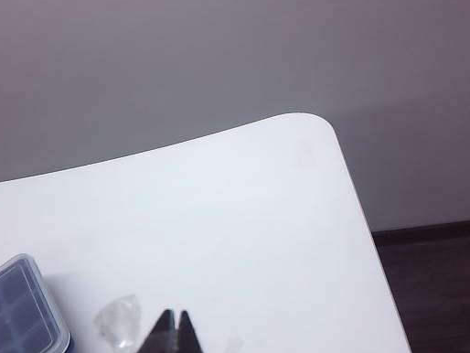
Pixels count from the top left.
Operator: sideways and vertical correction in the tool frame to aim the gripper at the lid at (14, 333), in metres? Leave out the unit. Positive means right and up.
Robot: [-0.145, -0.199]
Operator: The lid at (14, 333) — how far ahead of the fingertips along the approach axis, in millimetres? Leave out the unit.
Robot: 135
